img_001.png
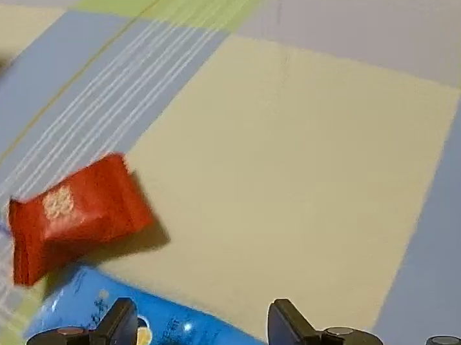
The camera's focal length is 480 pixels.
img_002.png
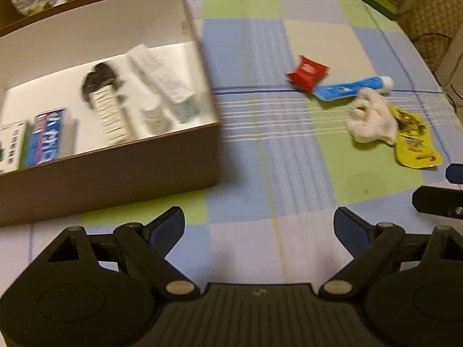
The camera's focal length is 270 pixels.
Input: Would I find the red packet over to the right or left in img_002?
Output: right
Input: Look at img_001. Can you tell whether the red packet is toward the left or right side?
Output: left
